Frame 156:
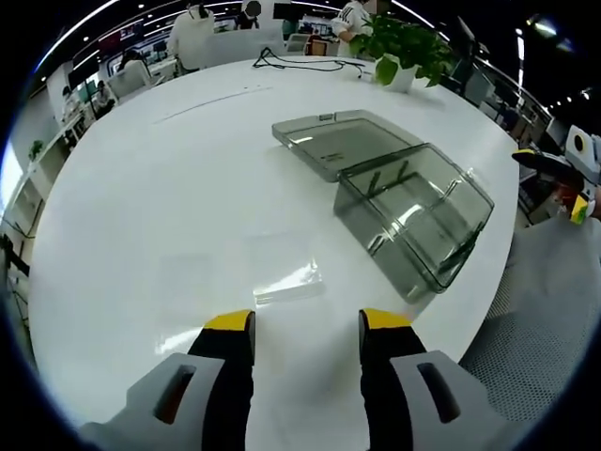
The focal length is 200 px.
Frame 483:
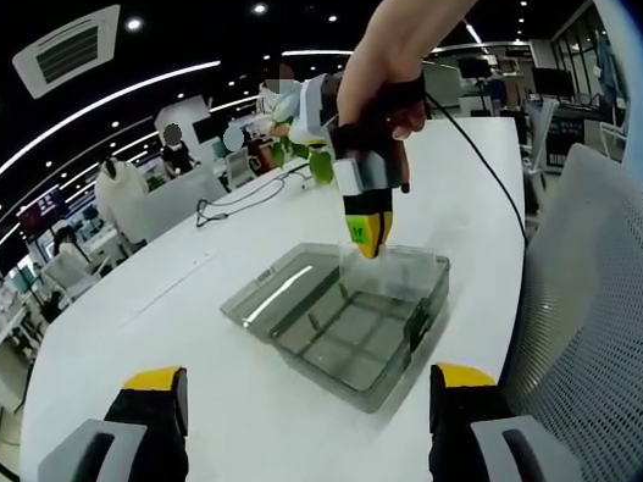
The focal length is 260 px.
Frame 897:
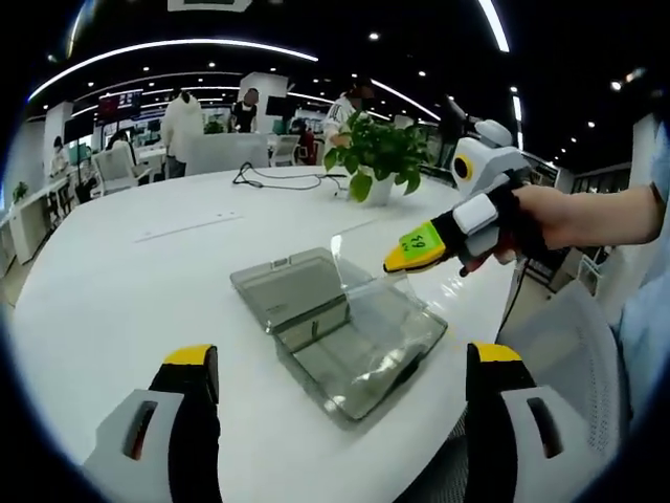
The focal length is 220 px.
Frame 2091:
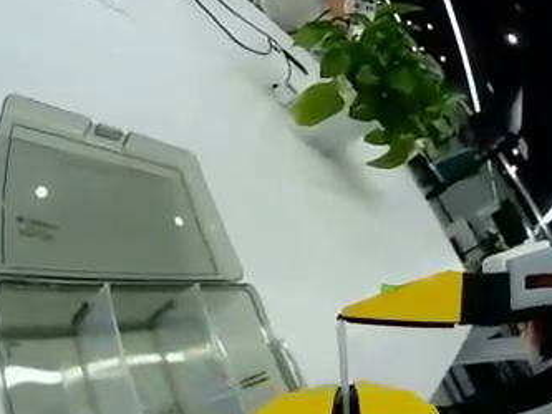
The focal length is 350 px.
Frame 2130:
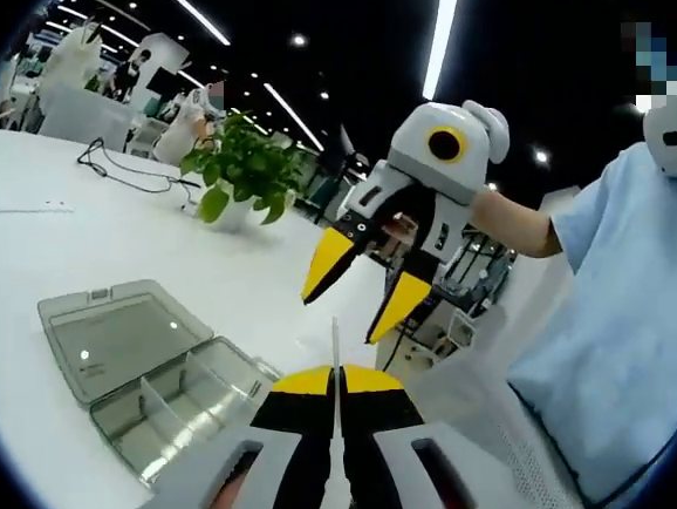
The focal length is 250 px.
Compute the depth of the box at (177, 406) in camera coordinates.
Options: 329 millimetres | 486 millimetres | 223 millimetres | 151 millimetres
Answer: 151 millimetres
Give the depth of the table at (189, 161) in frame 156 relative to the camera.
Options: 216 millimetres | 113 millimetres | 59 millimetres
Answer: 216 millimetres
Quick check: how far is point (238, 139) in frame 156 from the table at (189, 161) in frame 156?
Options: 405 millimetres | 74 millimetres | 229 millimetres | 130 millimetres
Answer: 74 millimetres
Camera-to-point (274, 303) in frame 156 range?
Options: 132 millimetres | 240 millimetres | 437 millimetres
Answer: 132 millimetres
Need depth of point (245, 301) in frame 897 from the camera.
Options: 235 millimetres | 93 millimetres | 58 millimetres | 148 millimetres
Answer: 235 millimetres
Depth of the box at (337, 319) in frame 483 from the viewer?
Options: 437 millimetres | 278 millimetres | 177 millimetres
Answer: 278 millimetres
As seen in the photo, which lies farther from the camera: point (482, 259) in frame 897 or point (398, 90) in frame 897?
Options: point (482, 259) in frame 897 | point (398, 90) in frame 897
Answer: point (398, 90) in frame 897
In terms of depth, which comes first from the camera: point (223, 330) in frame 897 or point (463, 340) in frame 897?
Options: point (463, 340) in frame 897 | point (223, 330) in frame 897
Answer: point (223, 330) in frame 897
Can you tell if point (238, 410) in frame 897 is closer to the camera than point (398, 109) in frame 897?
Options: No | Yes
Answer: Yes
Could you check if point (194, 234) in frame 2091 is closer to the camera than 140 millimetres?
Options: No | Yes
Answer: No
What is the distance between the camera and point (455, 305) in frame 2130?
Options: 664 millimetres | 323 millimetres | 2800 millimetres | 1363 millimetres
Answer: 2800 millimetres
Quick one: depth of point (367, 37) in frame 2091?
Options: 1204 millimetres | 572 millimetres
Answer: 572 millimetres
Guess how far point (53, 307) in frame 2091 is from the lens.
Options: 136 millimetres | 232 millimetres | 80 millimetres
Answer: 136 millimetres
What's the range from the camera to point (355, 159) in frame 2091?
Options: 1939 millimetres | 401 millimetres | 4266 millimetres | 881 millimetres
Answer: 881 millimetres
